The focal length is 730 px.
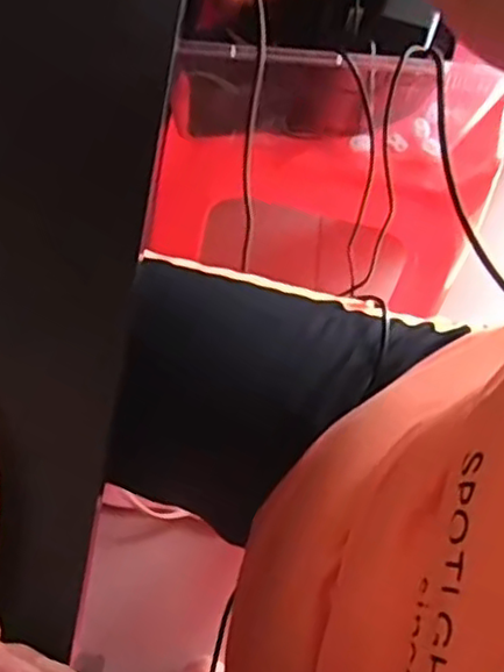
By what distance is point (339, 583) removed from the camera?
31.8 centimetres

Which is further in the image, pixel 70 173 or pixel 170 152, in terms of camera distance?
pixel 170 152

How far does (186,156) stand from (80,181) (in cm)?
12.7

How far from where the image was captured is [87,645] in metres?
0.942

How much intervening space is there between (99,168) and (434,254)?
37.4cm

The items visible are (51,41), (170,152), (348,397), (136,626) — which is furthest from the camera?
(136,626)

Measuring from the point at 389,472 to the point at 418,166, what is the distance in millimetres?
440

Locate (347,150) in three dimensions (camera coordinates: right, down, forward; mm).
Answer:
(86, -169, 703)

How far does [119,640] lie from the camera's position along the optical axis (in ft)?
3.102

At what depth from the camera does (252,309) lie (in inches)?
17.14

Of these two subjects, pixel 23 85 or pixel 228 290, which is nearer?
pixel 228 290

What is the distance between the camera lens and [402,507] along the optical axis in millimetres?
299

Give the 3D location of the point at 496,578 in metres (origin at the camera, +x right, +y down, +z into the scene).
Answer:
(0.074, 0.074, 0.225)

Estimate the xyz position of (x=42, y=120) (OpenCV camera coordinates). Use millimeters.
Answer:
(-168, -171, 588)

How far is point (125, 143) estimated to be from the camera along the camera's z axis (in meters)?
0.605

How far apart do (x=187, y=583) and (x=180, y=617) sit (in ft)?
0.159

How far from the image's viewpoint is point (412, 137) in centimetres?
70.9

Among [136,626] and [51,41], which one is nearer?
[51,41]

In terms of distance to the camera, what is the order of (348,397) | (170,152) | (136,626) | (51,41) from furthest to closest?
(136,626) → (170,152) → (51,41) → (348,397)

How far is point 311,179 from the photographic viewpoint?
71.7cm

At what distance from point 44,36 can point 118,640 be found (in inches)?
29.36

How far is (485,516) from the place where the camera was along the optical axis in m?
0.239

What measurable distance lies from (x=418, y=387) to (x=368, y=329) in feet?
0.190
